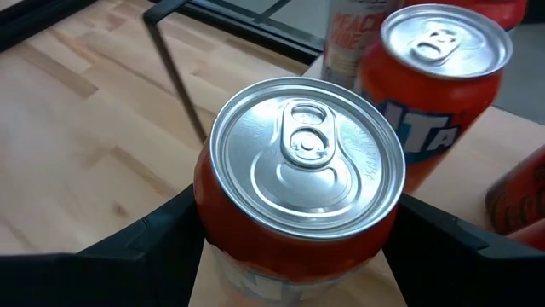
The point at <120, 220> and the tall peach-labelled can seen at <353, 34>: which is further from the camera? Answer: point at <120, 220>
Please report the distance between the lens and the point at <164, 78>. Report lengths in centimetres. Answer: 36.9
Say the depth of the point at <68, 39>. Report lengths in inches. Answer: 17.0
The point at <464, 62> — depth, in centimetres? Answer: 11.7
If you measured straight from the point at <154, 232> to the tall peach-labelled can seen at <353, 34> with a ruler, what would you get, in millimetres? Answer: 206
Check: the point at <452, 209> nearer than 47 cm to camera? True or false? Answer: true
